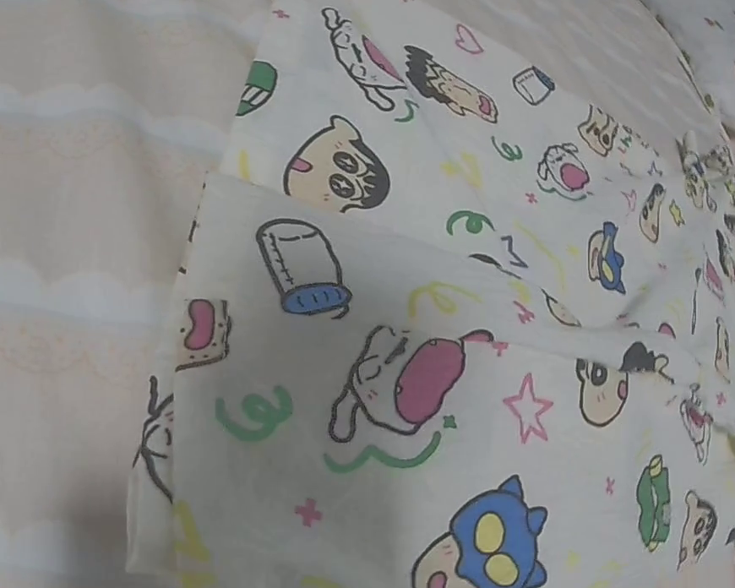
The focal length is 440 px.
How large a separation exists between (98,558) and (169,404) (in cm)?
5.0

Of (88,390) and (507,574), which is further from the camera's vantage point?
(507,574)

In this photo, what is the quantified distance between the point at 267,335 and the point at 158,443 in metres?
0.042

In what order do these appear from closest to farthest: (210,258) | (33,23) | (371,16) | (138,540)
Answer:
(138,540) → (210,258) → (33,23) → (371,16)

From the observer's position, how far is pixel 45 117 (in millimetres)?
132

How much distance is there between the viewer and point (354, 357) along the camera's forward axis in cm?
12.9

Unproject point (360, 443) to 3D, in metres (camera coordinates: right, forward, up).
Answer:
(-0.001, 0.120, -0.042)

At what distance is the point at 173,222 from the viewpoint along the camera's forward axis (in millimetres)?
139

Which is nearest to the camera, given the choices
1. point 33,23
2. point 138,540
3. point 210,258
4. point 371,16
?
point 138,540

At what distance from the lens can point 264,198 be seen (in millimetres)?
135

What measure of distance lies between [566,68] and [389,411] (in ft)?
1.176

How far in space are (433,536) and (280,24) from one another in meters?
0.223

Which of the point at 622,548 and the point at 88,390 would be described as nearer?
the point at 88,390

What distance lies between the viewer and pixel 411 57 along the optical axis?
245 mm

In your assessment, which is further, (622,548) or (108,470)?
(622,548)

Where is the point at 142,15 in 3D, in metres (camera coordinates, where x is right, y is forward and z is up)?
(-0.093, 0.174, 0.135)

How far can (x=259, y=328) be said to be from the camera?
4.64 inches

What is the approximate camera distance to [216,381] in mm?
107

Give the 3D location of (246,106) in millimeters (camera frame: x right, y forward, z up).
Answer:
(-44, 168, 76)

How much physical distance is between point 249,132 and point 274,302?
7.8 centimetres

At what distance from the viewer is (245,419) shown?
10.7 centimetres

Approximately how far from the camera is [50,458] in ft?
0.303

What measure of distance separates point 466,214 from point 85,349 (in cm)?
15.6
